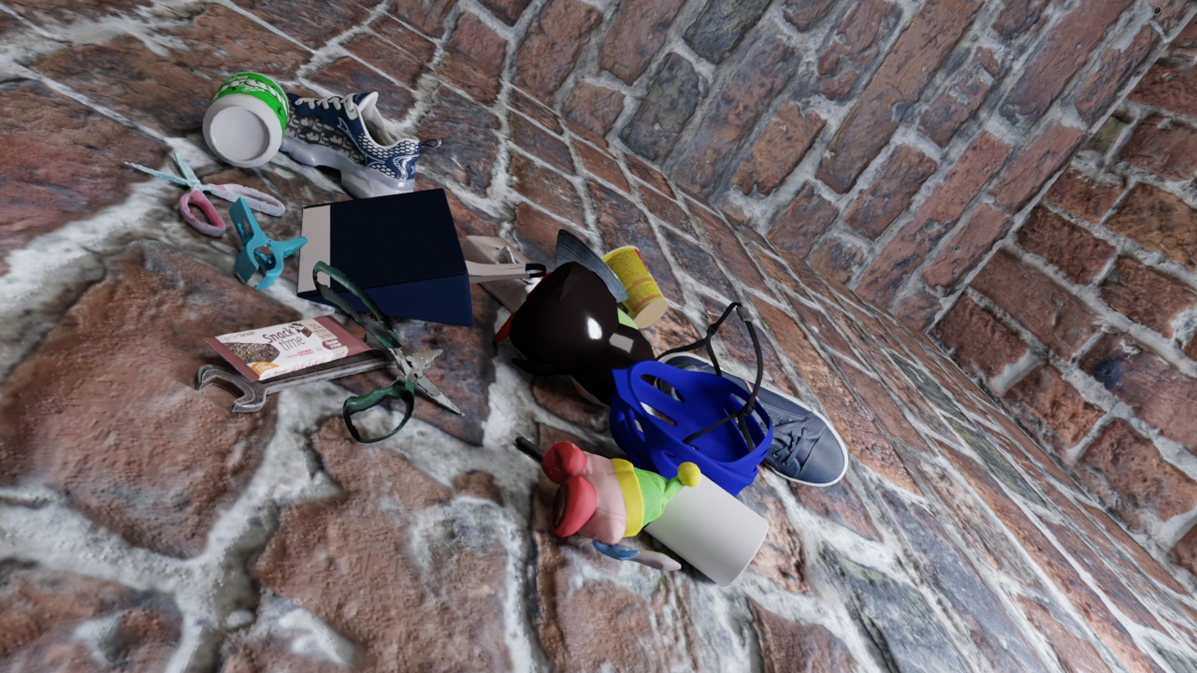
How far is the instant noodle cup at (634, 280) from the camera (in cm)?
139.4
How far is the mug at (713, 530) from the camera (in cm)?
86.7
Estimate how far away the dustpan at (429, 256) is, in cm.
99.5
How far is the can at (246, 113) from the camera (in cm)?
106.0
